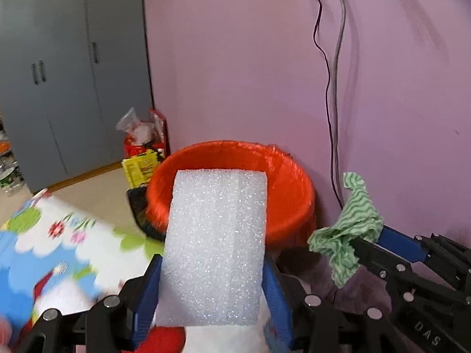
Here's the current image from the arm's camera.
(1) Sweeping a vertical line from the image's left edge toward its right, would it reach the white foam block located at (x=213, y=251) before the grey wardrobe located at (x=85, y=85)? Answer in JSON.
Solution: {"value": "no"}
(2) If you cut the photo vertically between the white foam block located at (x=213, y=251) and the grey wardrobe located at (x=85, y=85), would the grey wardrobe located at (x=85, y=85) be on the left-hand piece? Answer in JSON.
Solution: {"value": "yes"}
(3) If you swept your gaze across the photo from one side edge to the other, which edge, left or right, should you start from to reach the cloth located at (x=360, y=219) as early as possible? Answer in JSON.
Solution: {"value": "right"}
